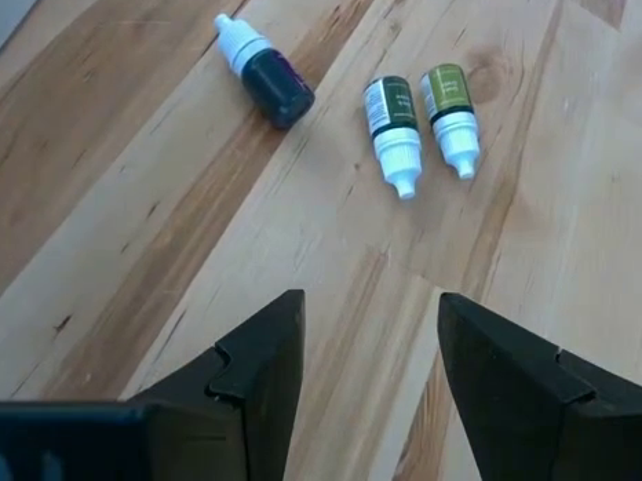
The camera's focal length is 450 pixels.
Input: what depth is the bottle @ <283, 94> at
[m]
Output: ~0.167 m
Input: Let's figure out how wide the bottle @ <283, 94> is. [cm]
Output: ~1.7 cm
